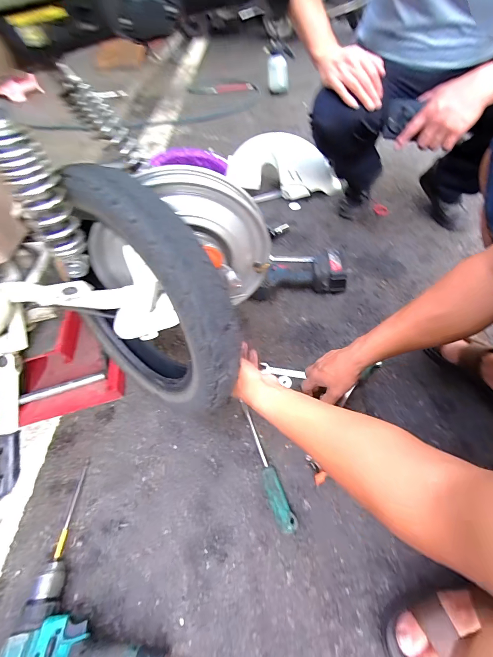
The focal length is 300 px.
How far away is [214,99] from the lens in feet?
5.970

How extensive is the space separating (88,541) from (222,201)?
56.0cm

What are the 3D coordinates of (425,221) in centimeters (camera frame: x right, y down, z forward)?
(58.3, -34.9, 85.9)

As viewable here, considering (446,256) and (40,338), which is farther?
(446,256)

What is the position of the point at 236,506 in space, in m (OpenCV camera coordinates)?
(-0.007, 0.280, 0.554)

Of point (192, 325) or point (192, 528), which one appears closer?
point (192, 325)

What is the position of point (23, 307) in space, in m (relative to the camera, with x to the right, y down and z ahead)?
(-0.328, -0.041, 0.508)

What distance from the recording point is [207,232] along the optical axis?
1.489 ft

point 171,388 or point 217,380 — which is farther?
point 171,388

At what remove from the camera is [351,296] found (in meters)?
0.762

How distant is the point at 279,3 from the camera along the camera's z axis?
254 mm

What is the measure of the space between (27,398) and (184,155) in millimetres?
919

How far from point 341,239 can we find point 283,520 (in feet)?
2.346

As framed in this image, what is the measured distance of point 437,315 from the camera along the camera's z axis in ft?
1.258

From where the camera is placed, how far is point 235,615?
0.486m

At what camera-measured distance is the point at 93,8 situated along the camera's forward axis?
0.225 m

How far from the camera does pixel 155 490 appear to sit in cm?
59.0

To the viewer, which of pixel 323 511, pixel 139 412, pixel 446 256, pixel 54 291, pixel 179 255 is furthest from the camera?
pixel 446 256

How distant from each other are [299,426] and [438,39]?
0.851 meters

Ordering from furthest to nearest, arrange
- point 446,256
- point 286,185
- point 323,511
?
point 286,185
point 446,256
point 323,511

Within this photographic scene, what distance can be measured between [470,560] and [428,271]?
730 millimetres

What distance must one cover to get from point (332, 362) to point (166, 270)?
323 mm

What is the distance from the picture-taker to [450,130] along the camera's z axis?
1.539 ft
